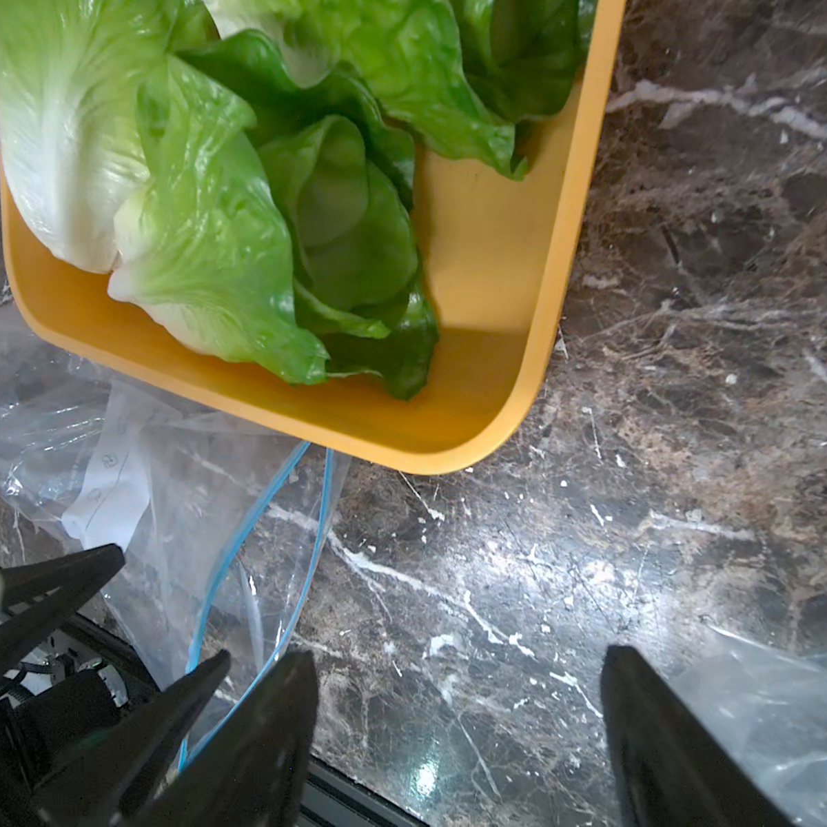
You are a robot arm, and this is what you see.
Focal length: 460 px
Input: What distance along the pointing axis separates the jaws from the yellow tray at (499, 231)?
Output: Approximately 6.9 inches
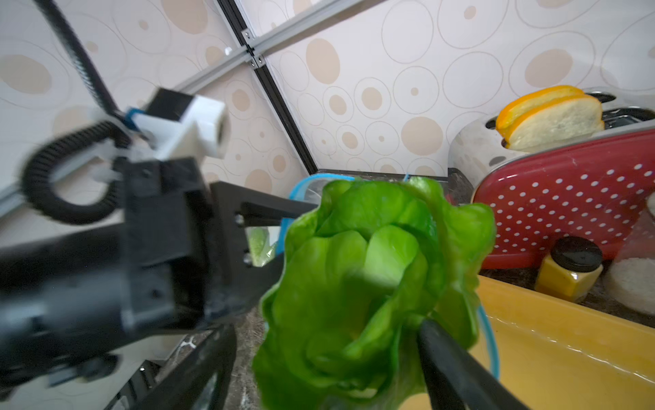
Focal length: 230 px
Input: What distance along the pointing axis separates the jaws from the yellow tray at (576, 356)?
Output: Approximately 4.8 inches
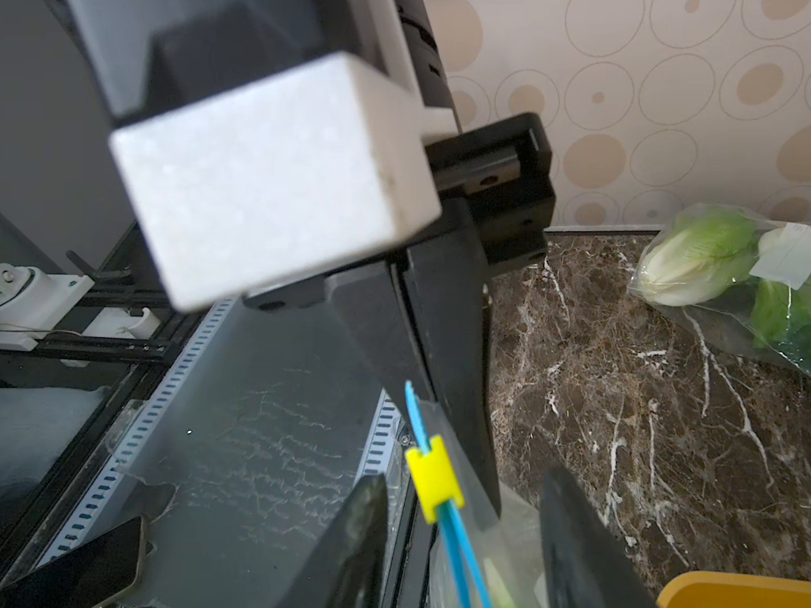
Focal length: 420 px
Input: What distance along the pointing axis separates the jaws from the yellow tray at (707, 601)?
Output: Approximately 5.6 inches
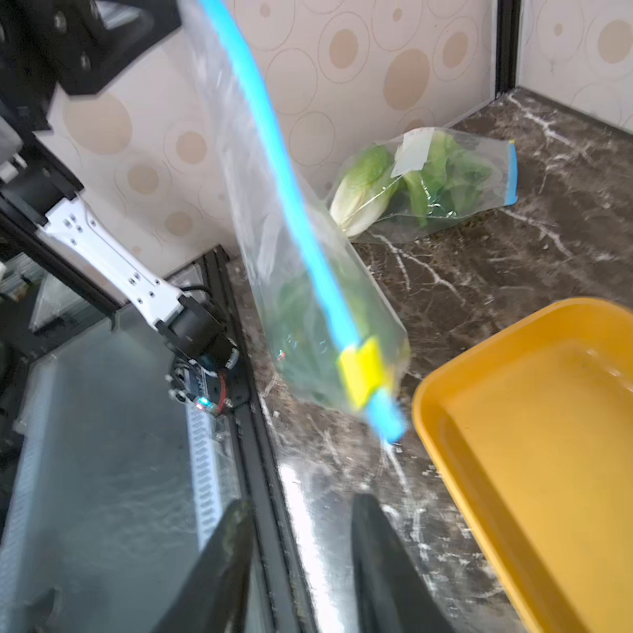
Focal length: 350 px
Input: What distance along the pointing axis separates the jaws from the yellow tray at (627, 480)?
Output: Approximately 7.2 inches
